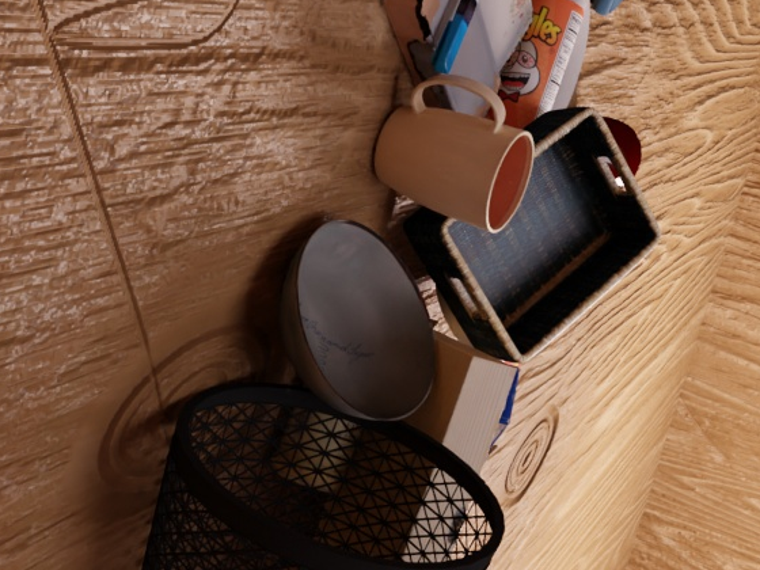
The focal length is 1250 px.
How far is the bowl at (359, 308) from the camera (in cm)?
88.4
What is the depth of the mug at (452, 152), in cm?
94.8
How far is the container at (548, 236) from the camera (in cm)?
106.1
